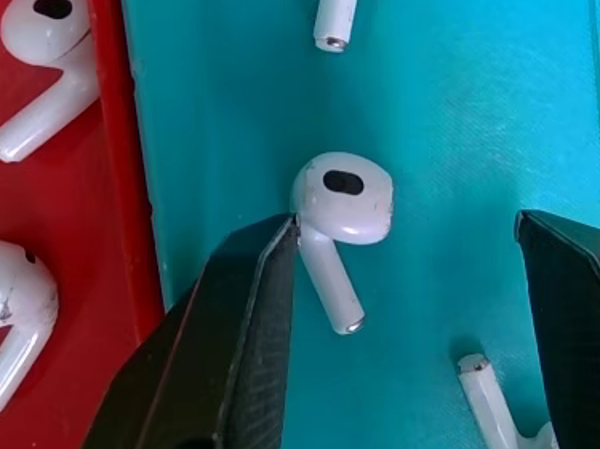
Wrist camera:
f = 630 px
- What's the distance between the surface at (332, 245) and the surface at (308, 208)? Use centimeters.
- around 1.0 centimeters
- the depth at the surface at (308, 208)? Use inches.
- around 4.2 inches
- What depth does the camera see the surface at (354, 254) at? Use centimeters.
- around 11.8 centimeters
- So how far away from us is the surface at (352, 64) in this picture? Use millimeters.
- around 114 millimeters
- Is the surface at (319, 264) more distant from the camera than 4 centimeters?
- yes
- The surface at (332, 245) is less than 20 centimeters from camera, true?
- yes
